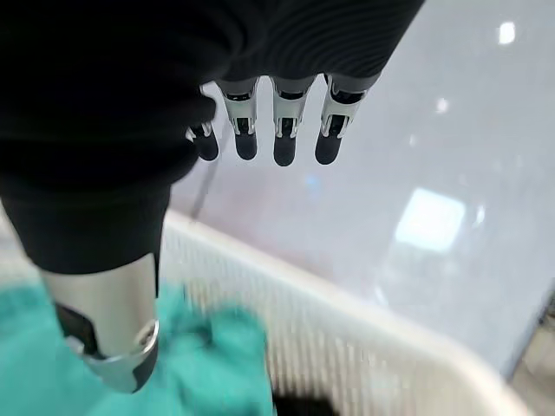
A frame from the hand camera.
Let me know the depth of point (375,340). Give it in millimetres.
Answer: 188 mm.
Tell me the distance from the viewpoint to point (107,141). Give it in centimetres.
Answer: 4.8 cm.
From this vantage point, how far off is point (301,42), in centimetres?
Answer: 6.6 cm.
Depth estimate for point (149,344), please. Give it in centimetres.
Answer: 8.0 cm.
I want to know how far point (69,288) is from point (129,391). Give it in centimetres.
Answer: 5.0 cm.
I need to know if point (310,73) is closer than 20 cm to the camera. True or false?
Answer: True.
